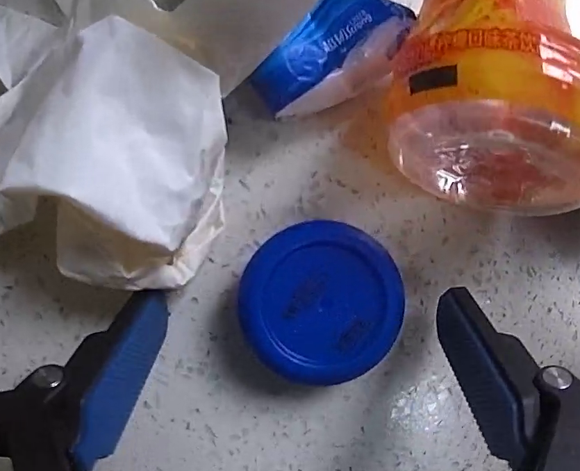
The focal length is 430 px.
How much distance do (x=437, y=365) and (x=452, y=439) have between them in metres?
0.029

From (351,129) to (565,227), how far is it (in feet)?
0.303

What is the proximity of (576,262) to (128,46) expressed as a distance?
172 mm

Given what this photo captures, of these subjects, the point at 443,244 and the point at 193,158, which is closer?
the point at 193,158

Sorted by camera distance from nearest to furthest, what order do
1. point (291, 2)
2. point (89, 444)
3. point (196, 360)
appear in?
point (89, 444), point (291, 2), point (196, 360)

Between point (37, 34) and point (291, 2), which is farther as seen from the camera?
point (37, 34)

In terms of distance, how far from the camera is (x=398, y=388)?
0.129 m

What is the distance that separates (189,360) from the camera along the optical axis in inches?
4.96

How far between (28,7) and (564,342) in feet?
0.838

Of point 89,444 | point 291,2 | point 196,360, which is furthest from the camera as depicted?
point 196,360

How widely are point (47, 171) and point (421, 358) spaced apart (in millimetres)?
122

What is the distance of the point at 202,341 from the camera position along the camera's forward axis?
0.417 ft

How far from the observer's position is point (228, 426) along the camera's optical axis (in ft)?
0.406

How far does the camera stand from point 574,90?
0.254 ft

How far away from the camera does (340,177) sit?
0.136m

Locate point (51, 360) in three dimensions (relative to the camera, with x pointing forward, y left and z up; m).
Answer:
(0.122, 0.079, -0.044)

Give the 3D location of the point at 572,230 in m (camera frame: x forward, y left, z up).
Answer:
(0.139, -0.110, -0.002)

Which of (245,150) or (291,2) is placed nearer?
(291,2)

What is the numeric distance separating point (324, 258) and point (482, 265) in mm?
60

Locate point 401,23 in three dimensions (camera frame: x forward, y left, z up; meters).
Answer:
(0.116, -0.035, 0.065)

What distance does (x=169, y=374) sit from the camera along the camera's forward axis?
0.410ft

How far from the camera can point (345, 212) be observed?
135 millimetres

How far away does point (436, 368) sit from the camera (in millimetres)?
130
